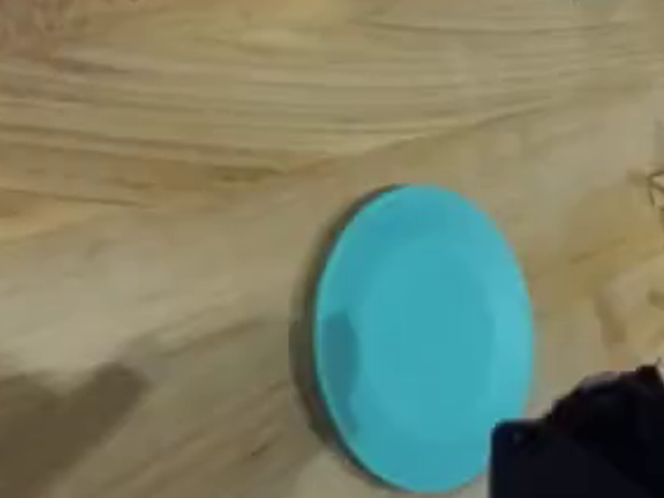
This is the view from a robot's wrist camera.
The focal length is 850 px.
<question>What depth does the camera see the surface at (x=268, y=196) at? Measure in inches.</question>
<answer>11.3</answer>
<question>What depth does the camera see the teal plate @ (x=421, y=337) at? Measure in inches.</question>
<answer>12.6</answer>
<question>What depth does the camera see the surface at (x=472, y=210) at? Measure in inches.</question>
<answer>13.3</answer>
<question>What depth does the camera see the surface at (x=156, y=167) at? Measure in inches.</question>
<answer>10.4</answer>
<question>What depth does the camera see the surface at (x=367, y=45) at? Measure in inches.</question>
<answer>12.7</answer>
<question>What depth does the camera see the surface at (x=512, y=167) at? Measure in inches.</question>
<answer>14.5</answer>
